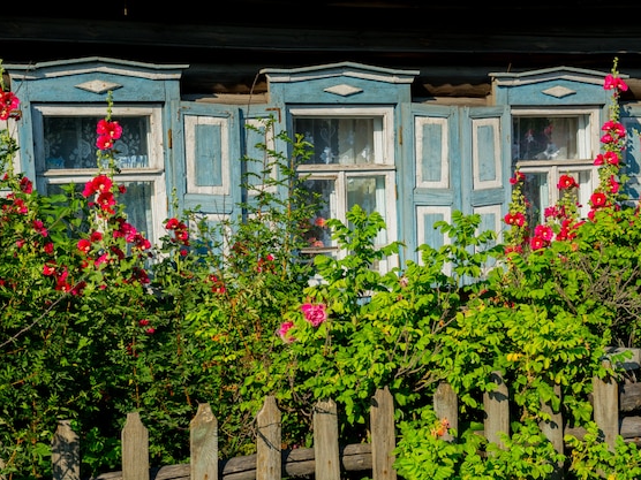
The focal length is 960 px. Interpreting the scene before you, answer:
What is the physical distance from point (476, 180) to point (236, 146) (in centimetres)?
181

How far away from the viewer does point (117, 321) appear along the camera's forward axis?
4.18 meters

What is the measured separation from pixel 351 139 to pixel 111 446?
3.65 meters

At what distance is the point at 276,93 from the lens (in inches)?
255

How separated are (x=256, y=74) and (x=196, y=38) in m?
0.47

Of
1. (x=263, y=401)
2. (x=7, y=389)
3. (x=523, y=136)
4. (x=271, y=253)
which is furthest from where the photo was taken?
(x=523, y=136)

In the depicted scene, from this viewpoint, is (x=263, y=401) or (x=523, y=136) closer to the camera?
(x=263, y=401)

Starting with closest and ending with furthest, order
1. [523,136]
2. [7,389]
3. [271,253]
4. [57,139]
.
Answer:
[7,389] < [271,253] < [57,139] < [523,136]

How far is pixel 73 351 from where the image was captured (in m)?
3.62

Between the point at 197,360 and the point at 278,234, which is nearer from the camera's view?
the point at 197,360

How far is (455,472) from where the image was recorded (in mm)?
3883

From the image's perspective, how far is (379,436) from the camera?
3874mm

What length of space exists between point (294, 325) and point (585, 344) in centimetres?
128

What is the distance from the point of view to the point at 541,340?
13.2 feet

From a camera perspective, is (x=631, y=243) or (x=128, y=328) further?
(x=631, y=243)

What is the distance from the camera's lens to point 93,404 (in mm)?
3926

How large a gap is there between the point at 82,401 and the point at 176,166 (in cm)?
271

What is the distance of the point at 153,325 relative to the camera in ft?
14.3

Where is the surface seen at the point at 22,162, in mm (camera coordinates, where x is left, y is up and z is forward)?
(1818, 471, 5840)

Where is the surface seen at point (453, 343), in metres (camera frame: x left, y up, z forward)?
(-0.55, -0.43, 3.94)

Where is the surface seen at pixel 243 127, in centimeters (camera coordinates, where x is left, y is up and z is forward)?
(51, 75, 640)

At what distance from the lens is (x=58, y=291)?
4.15 meters

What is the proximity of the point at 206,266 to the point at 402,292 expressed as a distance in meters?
1.71
